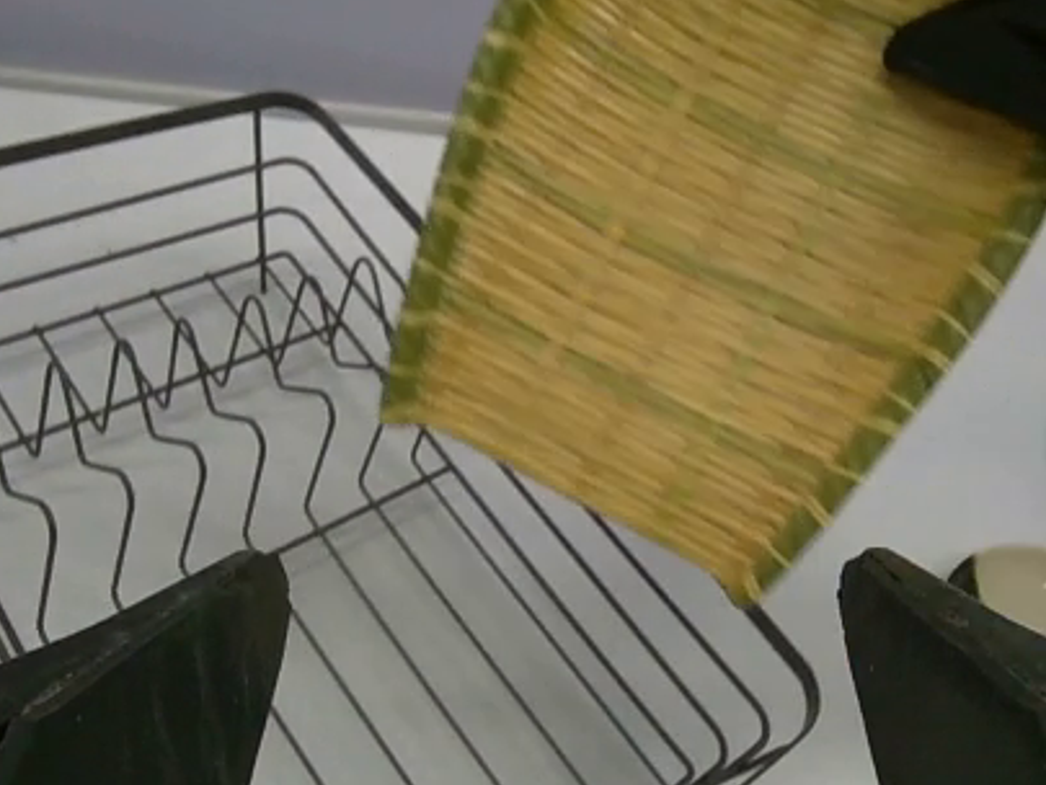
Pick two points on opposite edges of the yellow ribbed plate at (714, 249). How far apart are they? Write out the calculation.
Real size ≈ 16.2 cm
Edges: (480, 47), (987, 310)
Size in the image = sqrt((987 - 480)^2 + (310 - 47)^2) = 571 px
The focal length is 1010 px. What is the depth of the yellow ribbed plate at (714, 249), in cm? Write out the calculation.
Distance = focal length * real size / size in the image = 1010 * 16.2 / 571 = 28.7 cm
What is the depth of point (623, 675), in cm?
48.4
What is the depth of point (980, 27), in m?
0.274
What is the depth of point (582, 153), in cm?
29.7
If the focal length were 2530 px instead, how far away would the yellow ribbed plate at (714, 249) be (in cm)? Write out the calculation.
Distance = focal length * real size / size in the image = 2530 * 16.2 / 571 = 71.8 cm
